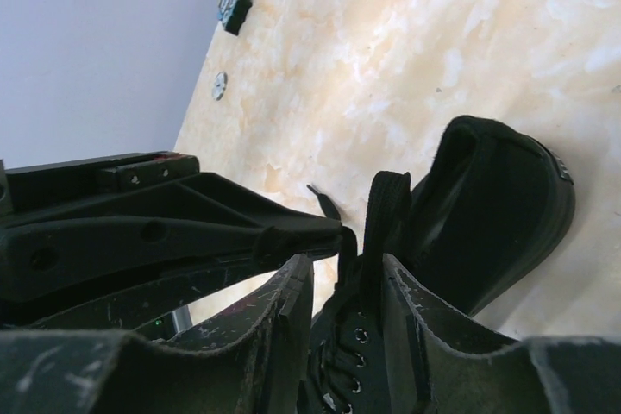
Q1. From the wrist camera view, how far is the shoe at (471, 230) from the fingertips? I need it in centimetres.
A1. 5.2

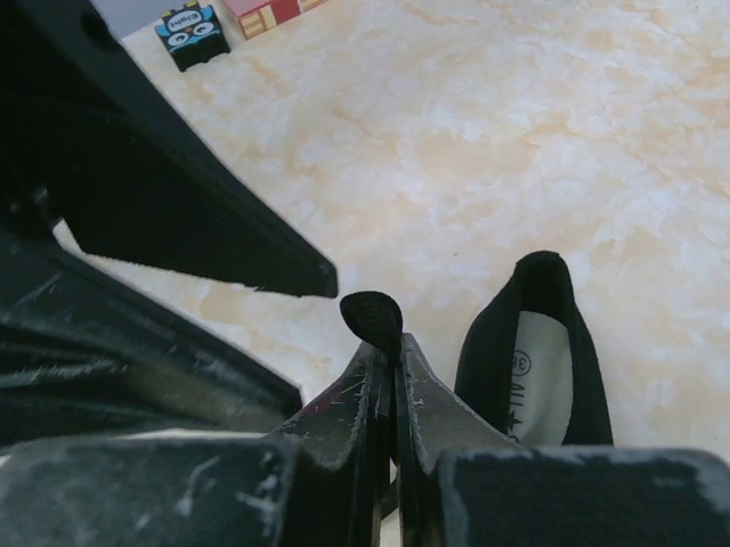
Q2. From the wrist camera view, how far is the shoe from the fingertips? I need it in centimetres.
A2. 8.6

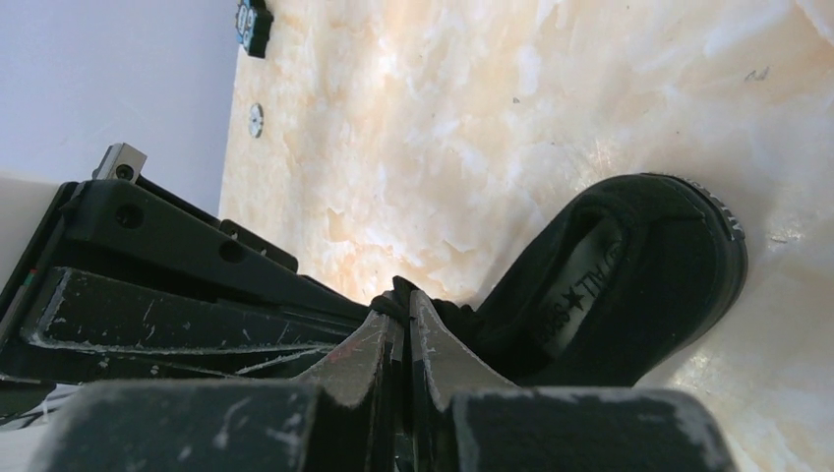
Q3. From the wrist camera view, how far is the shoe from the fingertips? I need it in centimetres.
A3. 6.9

